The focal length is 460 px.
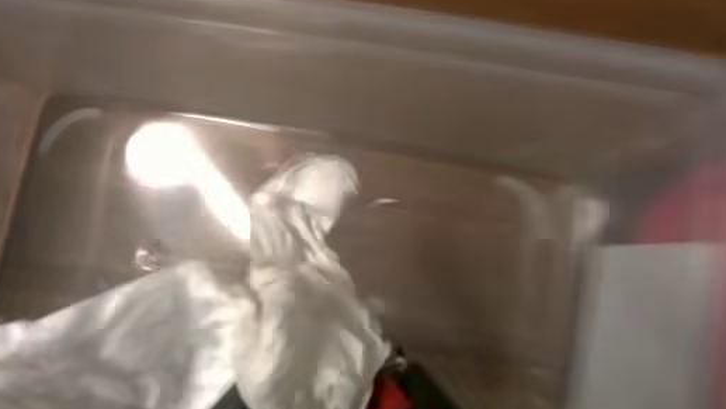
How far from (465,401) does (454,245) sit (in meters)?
0.075

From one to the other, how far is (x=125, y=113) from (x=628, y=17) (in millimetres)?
277

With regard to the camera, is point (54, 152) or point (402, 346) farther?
point (54, 152)

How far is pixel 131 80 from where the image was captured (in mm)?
241

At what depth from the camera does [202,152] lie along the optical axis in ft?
0.792

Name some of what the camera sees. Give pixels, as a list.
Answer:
- crumpled white tissue (299, 293)

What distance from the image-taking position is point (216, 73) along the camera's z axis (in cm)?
21.8

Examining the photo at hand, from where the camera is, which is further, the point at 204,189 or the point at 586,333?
the point at 204,189

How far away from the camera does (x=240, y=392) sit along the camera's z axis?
75mm

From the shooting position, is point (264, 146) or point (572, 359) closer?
point (572, 359)

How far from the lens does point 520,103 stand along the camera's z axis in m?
0.187

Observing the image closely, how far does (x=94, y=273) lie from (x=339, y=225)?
13.5 centimetres

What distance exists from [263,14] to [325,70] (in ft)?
0.117

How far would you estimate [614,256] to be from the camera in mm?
190

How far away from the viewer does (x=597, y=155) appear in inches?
8.57

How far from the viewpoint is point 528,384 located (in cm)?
21.8

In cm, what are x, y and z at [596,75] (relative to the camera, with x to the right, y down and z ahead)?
(8.8, -4.9, 17.8)

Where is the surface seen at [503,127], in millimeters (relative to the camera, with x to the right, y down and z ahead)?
(62, -34, 206)
